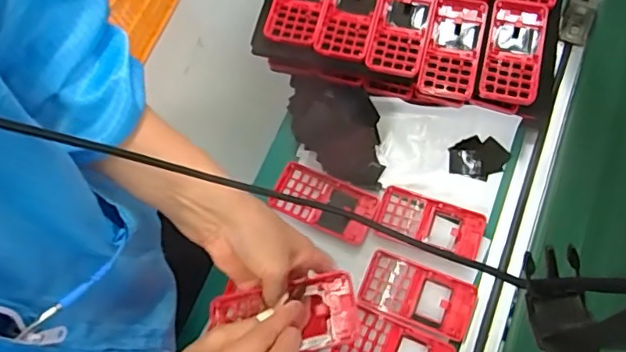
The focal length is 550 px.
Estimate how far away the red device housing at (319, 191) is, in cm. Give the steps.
Opposite edges: (278, 177), (373, 217)
Real size ≈ 12.0 cm
Size in the image = √((373 - 278)² + (217 - 177)²) = 103 px
Distance from the camera = focal length × real size / size in the image = 550 × 12.0 / 103 = 64.1 cm
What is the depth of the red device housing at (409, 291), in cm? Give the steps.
Opposite edges: (364, 275), (472, 316)
Real size ≈ 12.6 cm
Size in the image = √((472 - 364)² + (316 - 275)²) = 116 px
Distance from the camera = focal length × real size / size in the image = 550 × 12.6 / 116 = 59.7 cm
